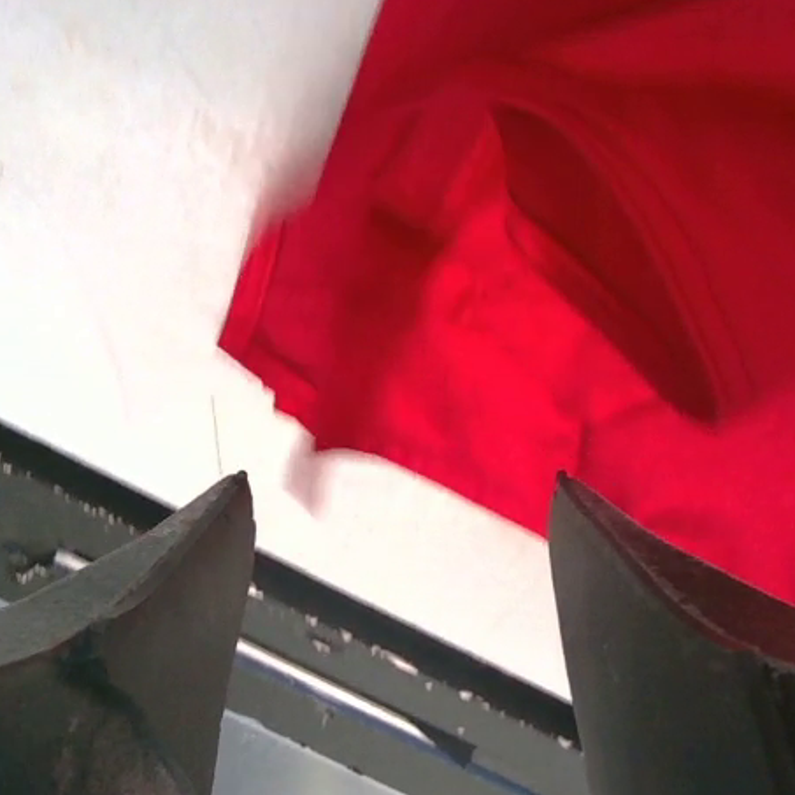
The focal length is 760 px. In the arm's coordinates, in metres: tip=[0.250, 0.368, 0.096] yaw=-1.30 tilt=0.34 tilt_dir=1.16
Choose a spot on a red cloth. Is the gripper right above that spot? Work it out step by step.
Red cloth: at (704, 257)
Going straight down, the gripper lands at: (479, 283)
Offset right in the picture: about 0.056 m
Offset up in the picture: about 0.016 m
Picture right, in the arm's axes = (cos(yaw), sin(yaw)) = (cos(-1.30), sin(-1.30)) = (0.267, -0.964)
Picture up, in the arm's axes = (-sin(yaw), cos(yaw)) = (0.964, 0.267)
Move = offset right * picture right + offset up * picture up = 0.056 * (0.267, -0.964) + 0.016 * (0.964, 0.267) = (0.030, -0.050) m
Target = tip + move = (0.250, 0.368) + (0.030, -0.050) = (0.280, 0.318) m
Distance to move = sqrt(0.030^2 + (-0.050)^2) = 0.058 m
Lined up (within 0.02 m)? 0.058 >= 0.02, so no
